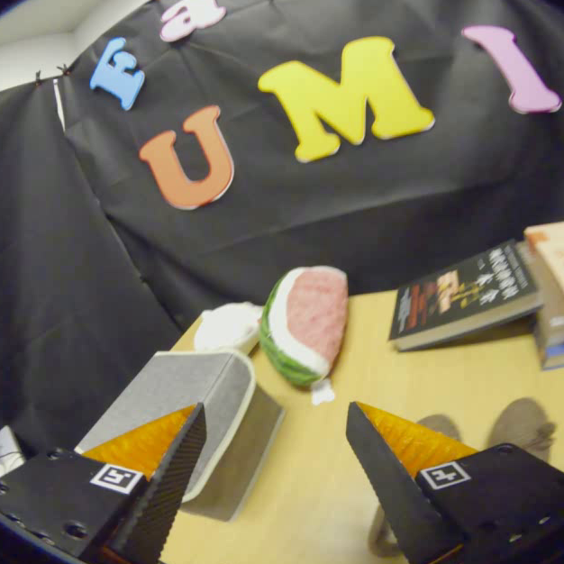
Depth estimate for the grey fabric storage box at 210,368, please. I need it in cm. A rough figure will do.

37 centimeters

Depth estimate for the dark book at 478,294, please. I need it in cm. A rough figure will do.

39 centimeters

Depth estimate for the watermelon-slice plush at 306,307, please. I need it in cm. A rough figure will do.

50 centimeters

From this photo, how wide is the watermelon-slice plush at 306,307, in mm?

146 millimeters

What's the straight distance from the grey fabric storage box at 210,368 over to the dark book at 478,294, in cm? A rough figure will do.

43 centimeters

